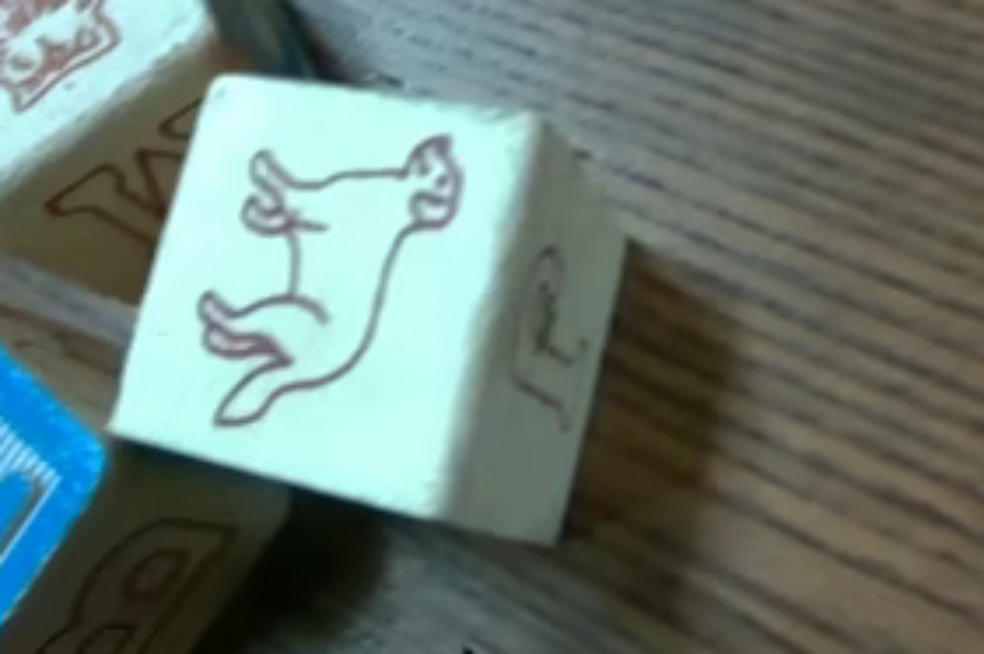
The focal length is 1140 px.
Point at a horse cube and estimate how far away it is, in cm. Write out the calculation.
Location: (365, 358)
Edge pixels: (333, 489), (425, 102)
Apparent size = √((425 − 333)² + (489 − 102)²) = 398 px
Physical size ≈ 2.9 cm
Distance from the camera = focal length × physical size ÷ apparent size = 1140 × 2.9 ÷ 398 = 8.3 cm
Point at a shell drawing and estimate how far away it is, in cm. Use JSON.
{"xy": [22, 26], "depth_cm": 10.0}
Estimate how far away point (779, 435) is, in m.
0.10
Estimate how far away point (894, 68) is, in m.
0.10
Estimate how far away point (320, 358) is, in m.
0.08
